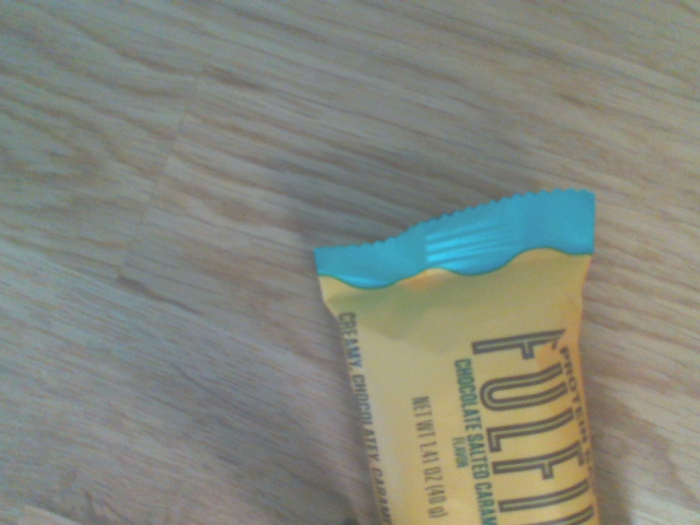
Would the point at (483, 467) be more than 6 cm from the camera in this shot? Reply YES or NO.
YES
